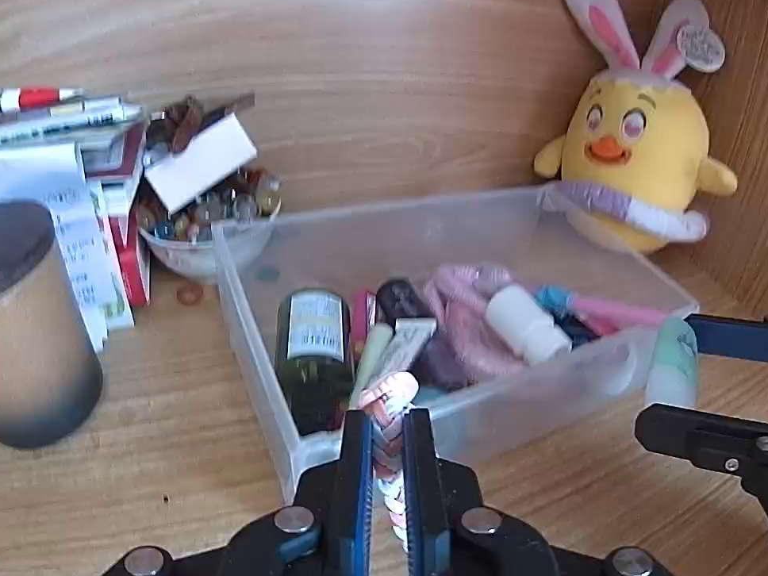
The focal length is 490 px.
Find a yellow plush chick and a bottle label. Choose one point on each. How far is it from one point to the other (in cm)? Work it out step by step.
Yellow plush chick: at (634, 139), depth ≈ 37.1 cm
Bottle label: at (316, 332), depth ≈ 24.2 cm
Difference across the image ≈ 29.5 cm
Depth difference = 37.1 - 24.2 = 12.9 cm
Total distance = √(difference across the image² + depth difference²) = √(29.5² + 12.9²) = 32.2 cm
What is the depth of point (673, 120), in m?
0.355
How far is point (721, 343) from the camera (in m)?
0.191
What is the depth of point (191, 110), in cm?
28.4
